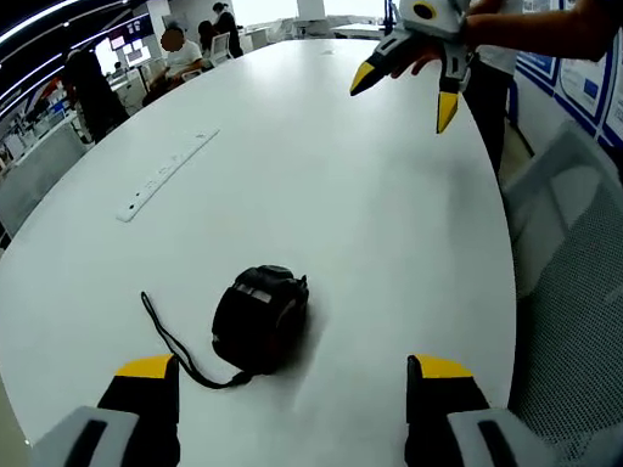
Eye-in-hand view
<question>what's the real distance the tape measure at (261, 319) to pixel (302, 451)
(in mm) No need to be exact.</question>
<answer>130 mm</answer>
<question>What distance separates the tape measure at (261, 319) from the camera, in mm? No need to be exact.</question>
<answer>163 mm</answer>
<question>Find the depth of pixel (261, 27). (in mm) No need to be exact.</question>
<answer>4308 mm</answer>
<question>Which sits in front relative to the camera, pixel (340, 133) or pixel (243, 431)?</question>
<answer>Pixel (243, 431)</answer>
<question>Quick check: how far is pixel (158, 166) from pixel (340, 133), in mm? No need to be exact.</question>
<answer>381 mm</answer>
<question>In this picture, how far from the camera is pixel (127, 264), in mm? No need to be exact.</question>
<answer>301 mm</answer>
